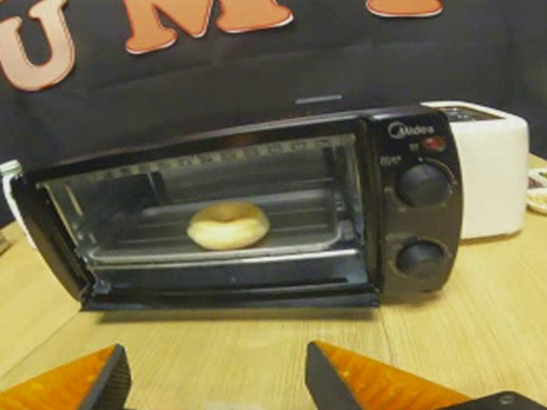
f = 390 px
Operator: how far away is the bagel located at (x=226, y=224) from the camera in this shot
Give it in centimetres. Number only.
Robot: 32
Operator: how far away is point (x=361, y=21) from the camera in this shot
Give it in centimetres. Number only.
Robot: 73
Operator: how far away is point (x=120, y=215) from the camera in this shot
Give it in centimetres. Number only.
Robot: 43
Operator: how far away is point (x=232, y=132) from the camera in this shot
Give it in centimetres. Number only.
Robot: 26
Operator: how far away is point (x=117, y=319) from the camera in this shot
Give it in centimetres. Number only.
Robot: 37
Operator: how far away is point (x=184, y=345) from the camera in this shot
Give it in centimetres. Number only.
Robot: 32
